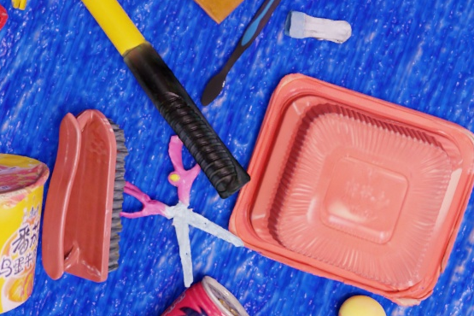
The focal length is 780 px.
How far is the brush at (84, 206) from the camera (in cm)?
68.4
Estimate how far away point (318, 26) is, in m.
0.680
